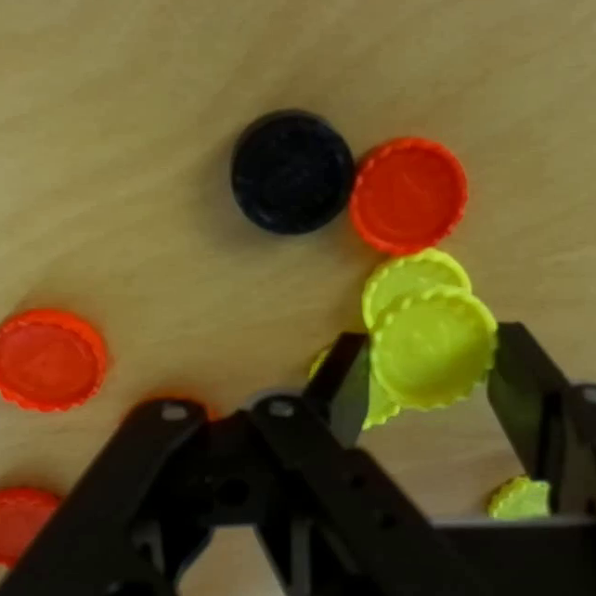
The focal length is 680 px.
To get to the red chip at (10, 514) in this view, which way must the black chip at (291, 157) slide, left or right?
Answer:
left
i want the yellow chip at (423, 271) where the red chip at (10, 514) is. how far left/right, up/down and forward/back in camera terms? Answer in inches.
Answer:
left 5.1, down 3.1 and forward 0.9
Is the black chip at (291, 157) narrow enough to fit in a gripper that opens to 0.7 in?
Answer:
no
Toward the red chip at (10, 514) in the image: is the black chip at (291, 157) moved up or down?
Answer:
down
